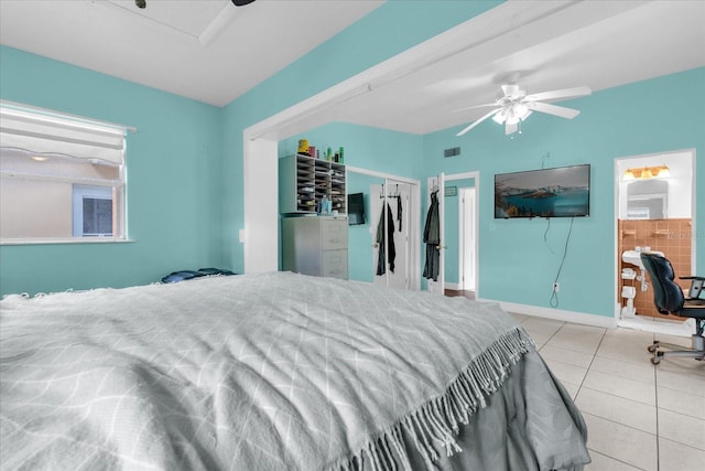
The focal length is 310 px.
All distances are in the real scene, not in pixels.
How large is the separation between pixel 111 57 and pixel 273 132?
1389 millimetres

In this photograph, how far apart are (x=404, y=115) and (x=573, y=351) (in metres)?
3.33

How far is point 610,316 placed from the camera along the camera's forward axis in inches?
141

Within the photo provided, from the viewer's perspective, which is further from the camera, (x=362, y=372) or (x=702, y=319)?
(x=702, y=319)

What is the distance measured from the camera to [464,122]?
464 cm

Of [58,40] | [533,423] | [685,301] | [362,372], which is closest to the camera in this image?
[362,372]

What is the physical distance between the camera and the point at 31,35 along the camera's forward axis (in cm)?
227

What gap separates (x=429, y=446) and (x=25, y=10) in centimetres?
327

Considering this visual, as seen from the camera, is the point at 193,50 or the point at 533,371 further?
the point at 193,50

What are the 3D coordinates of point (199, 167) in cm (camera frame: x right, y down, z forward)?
(-168, -75, 339)

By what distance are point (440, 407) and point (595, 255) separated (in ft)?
13.2

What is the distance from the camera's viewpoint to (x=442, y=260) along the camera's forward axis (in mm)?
4438

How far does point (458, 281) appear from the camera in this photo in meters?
6.02

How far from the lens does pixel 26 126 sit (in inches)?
101

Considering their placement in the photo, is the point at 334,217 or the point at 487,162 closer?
the point at 334,217

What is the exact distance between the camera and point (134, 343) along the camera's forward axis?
0.72 metres

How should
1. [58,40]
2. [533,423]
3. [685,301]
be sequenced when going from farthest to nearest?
[685,301], [58,40], [533,423]

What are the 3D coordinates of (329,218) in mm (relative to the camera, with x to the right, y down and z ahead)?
(-240, -176, 3281)

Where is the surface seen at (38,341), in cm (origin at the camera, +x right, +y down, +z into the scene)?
(-76, 25, 74)

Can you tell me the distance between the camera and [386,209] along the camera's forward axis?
16.3 feet

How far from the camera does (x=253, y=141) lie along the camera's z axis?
3.12m

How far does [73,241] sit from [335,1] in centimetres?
286

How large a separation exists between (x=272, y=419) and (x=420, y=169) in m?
5.11
